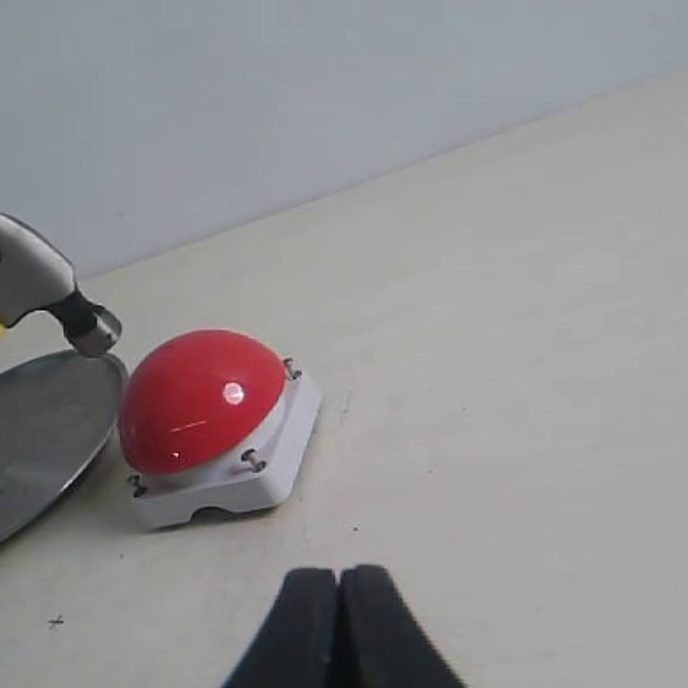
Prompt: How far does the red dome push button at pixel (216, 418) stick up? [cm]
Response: As it sits, the red dome push button at pixel (216, 418) is 7.3 centimeters tall.

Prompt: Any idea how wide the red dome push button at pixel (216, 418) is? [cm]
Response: The physical width of the red dome push button at pixel (216, 418) comes out to 10.2 centimeters.

